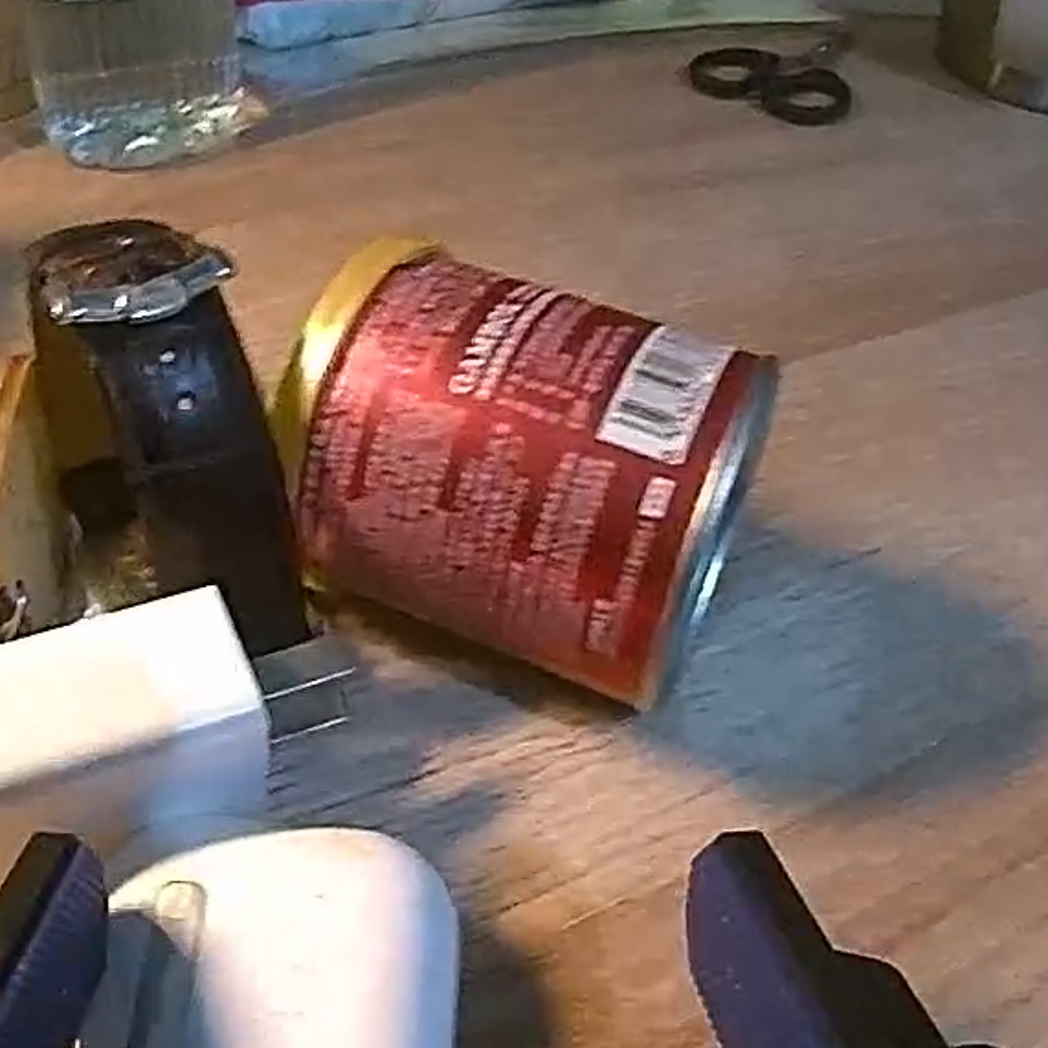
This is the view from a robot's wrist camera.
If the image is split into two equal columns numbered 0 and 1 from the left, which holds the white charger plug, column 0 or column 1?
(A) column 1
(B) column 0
B
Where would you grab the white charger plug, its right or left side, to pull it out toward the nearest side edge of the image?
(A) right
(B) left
B
